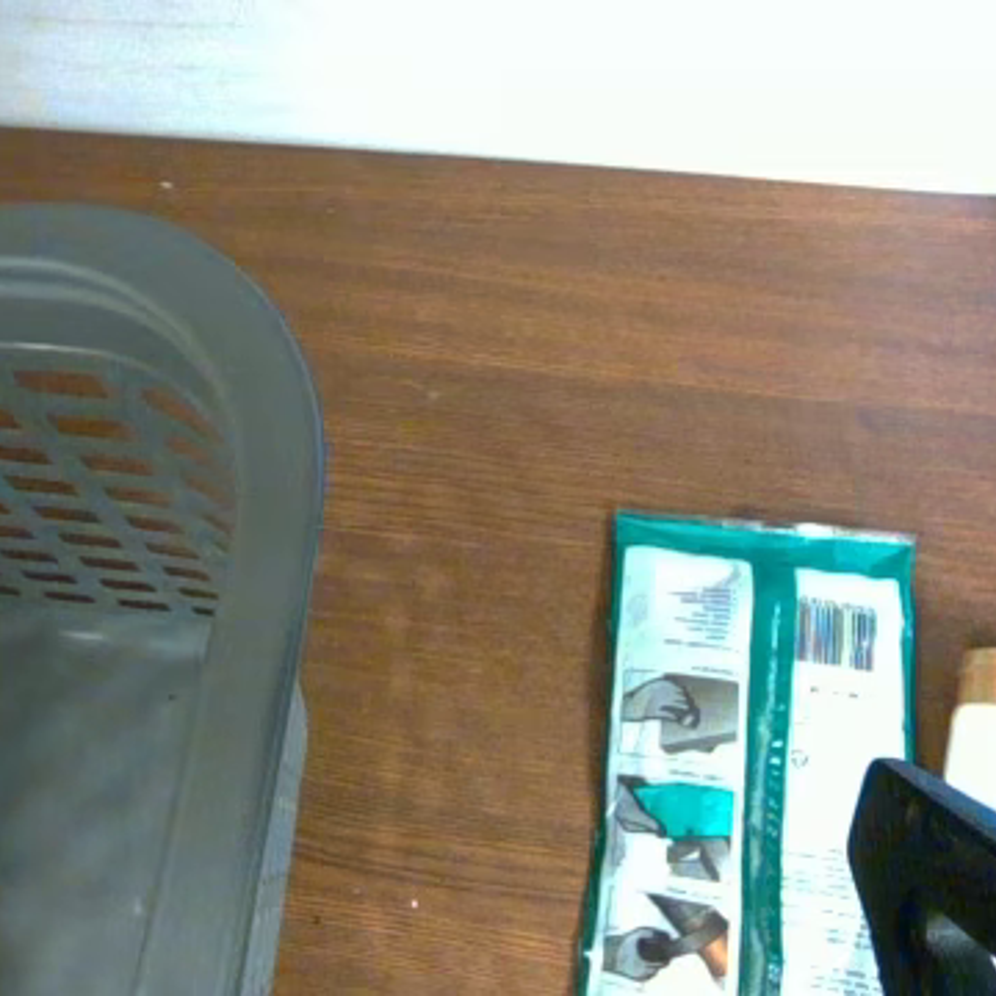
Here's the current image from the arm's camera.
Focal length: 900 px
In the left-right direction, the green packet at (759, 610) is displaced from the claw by 16.2 cm to the right.
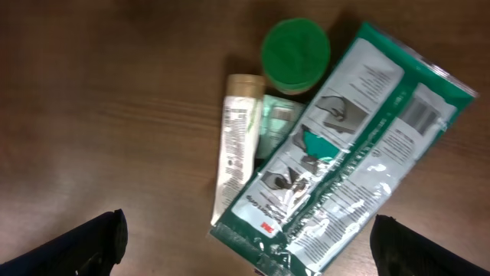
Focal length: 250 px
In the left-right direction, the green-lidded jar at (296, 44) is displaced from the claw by 5.1 cm to the right.
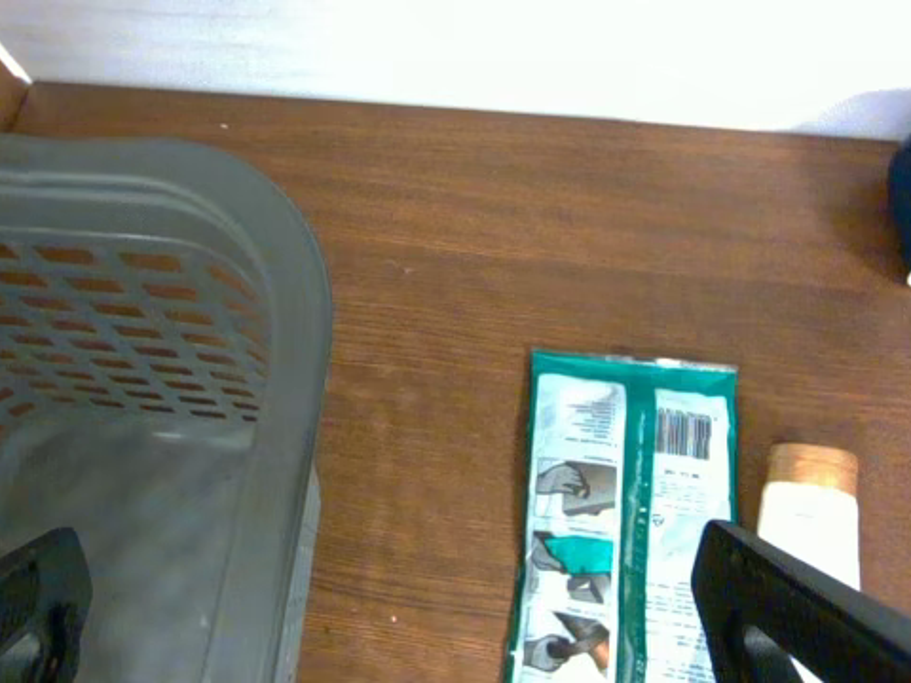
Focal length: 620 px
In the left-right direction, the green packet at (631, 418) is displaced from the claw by 16.2 cm to the right.
